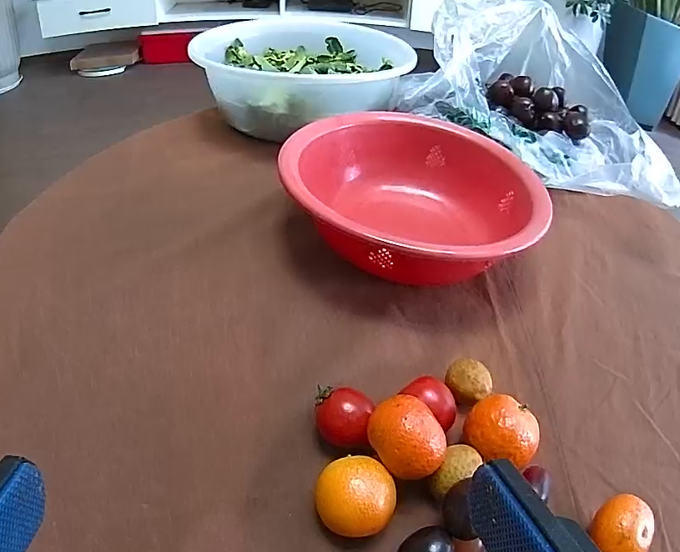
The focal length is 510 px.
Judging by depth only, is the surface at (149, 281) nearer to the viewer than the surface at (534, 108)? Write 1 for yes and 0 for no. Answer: 1
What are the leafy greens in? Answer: A pale, translucent bowl
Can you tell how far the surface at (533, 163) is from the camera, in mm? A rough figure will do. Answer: 441mm
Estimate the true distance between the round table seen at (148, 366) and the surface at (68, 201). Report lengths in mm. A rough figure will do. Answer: 210mm
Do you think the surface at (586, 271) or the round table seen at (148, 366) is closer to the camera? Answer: the round table seen at (148, 366)
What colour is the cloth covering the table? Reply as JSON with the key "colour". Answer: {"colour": "brown"}
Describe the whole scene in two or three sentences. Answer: A table covered with a brown cloth holds a group of small fruits near the front, including orange citrus fruits and red tomatoes. Behind them are an empty red bowl with small holes, a pale bowl of leafy greens and a clear plastic bag with dark round fruits. Parts of a gripper show at the bottom edge, and white furniture and plant pots are in the background.
